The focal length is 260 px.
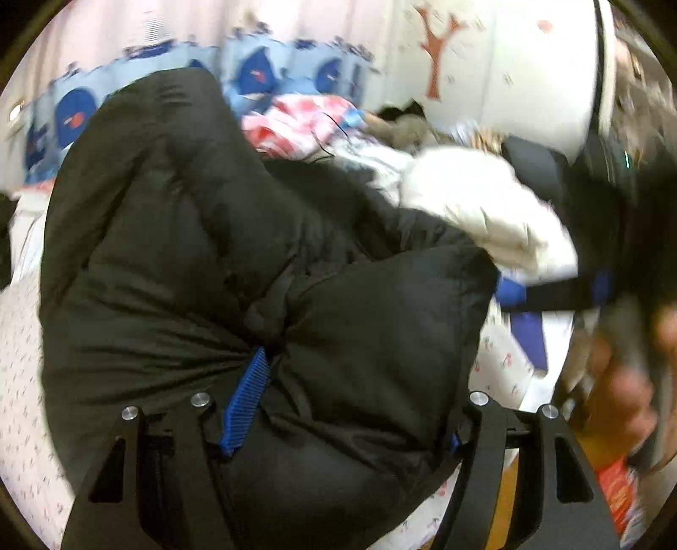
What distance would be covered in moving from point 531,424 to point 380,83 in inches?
70.38

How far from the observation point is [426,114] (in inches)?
48.73

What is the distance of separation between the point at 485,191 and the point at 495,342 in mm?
289

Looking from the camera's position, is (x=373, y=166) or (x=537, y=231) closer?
(x=537, y=231)

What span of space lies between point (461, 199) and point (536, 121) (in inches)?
41.33

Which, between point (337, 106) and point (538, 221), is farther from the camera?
point (337, 106)

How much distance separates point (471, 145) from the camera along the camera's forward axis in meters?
1.069

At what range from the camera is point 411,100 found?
1.257m

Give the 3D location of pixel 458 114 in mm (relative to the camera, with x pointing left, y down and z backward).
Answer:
(-652, -931, -1102)

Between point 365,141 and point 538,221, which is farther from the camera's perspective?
point 365,141

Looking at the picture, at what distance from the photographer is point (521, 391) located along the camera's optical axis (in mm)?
214

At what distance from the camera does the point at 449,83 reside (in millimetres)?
1024

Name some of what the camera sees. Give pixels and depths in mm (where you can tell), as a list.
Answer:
- floral bed sheet [21,380]
- black puffy jacket [211,275]
- white puffy garment [486,211]: 370 mm
- red-and-white checked cloth [305,123]: 815 mm

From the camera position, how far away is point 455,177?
43.5cm

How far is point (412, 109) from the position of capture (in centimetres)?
123.3

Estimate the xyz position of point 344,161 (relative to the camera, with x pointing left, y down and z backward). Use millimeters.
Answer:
(-18, -382, -745)

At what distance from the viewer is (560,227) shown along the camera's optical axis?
0.461 m

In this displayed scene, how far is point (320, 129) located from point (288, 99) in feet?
0.819
